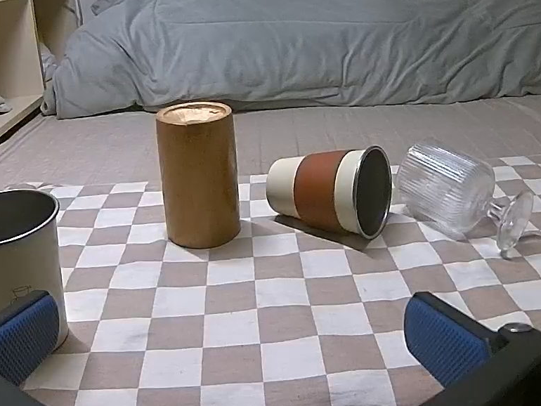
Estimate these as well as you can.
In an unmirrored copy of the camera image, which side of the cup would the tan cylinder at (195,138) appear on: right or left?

Left.

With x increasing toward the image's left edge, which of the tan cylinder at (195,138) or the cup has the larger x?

The tan cylinder.

